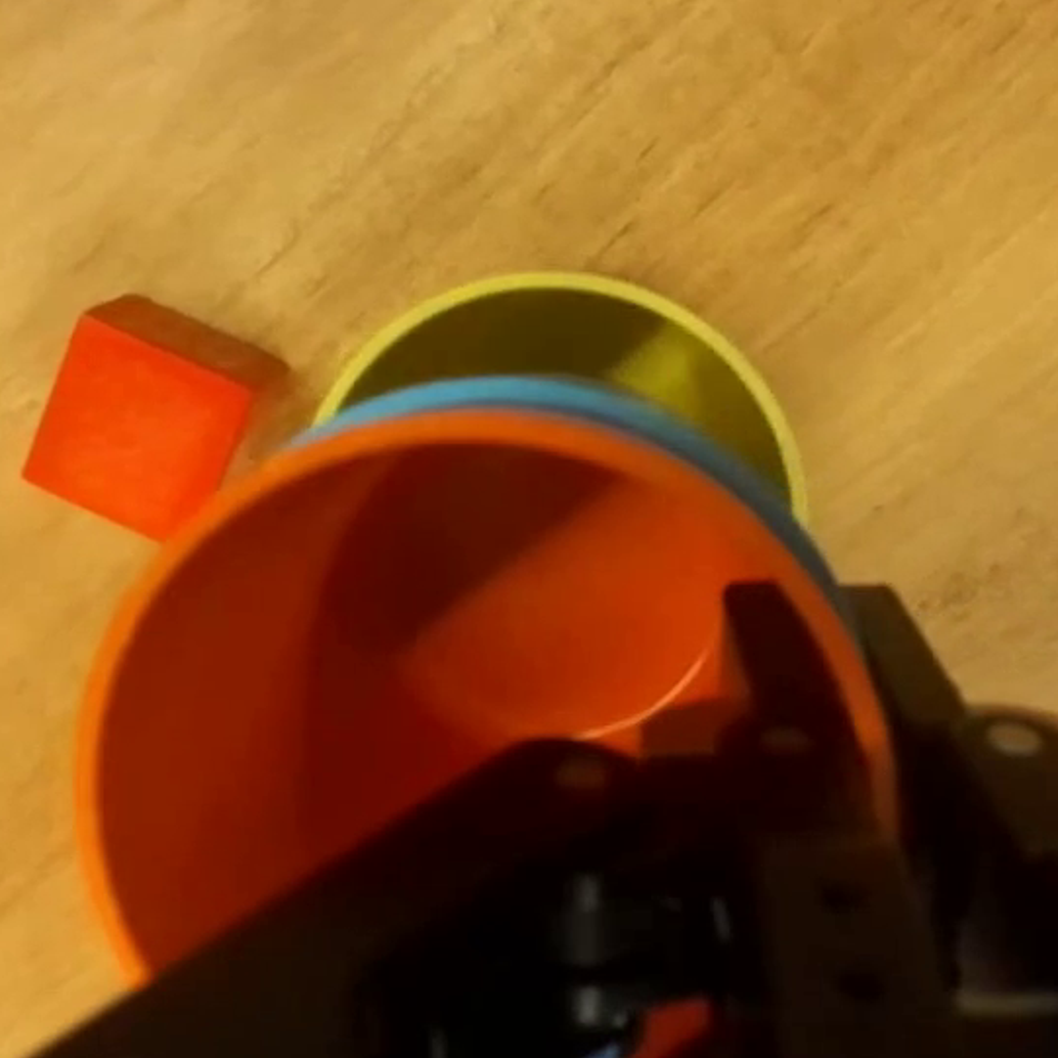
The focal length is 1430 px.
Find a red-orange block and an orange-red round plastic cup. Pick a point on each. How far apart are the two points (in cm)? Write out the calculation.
Red-orange block: pixel (163, 382), depth ≈ 27.3 cm
Orange-red round plastic cup: pixel (440, 597), depth ≈ 22.4 cm
Difference across the image ≈ 6.8 cm
Depth difference = 27.3 − 22.4 = 4.9 cm
Straight-line distance = √(difference across the image² + depth difference²) = √(6.8² + 4.9²) = 8.4 cm
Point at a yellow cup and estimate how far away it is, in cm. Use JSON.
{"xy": [536, 323], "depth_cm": 27.6}
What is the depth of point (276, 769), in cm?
19.8
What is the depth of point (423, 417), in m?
0.153
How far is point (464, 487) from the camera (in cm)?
21.4
